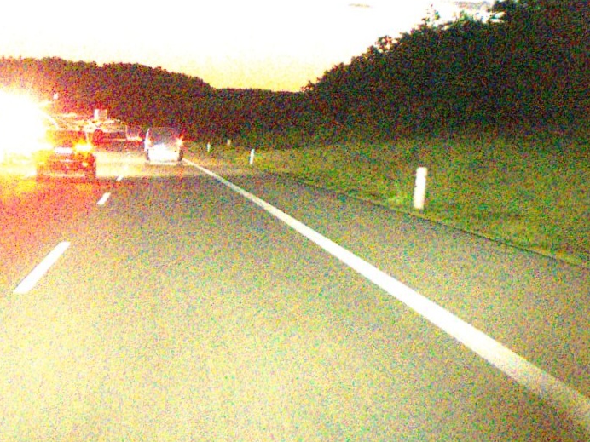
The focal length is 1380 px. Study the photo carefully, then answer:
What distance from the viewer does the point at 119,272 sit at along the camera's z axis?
1531 cm

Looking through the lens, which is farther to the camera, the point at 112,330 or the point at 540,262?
the point at 540,262

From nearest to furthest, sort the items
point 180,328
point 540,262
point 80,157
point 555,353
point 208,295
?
point 555,353, point 180,328, point 208,295, point 540,262, point 80,157

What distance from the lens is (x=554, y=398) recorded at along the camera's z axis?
8397mm

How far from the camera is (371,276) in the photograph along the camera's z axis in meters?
15.7

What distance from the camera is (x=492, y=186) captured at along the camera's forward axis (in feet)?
125

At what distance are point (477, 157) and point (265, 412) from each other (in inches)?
1393

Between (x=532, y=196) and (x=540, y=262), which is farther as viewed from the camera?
(x=532, y=196)

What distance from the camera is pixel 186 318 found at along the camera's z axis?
1173 centimetres

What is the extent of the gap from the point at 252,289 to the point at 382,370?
4.75 metres

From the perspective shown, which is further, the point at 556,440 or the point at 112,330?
the point at 112,330

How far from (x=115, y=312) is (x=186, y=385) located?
3.49m

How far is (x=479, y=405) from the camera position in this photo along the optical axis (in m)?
8.20

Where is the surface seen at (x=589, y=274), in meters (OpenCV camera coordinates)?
(3.45, 0.59, 16.55)

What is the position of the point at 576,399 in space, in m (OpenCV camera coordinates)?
(1.67, 1.01, 8.43)

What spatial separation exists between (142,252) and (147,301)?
17.9 ft

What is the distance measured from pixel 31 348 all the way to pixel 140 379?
4.89 feet

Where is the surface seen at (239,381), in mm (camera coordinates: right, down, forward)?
(-354, 958, 8710)

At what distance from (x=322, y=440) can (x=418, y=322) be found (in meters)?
4.88

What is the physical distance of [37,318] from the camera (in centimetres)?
1140

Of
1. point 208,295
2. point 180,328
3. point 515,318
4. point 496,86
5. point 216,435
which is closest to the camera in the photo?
point 216,435

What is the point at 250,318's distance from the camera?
1170 cm

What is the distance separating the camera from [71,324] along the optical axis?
11104mm
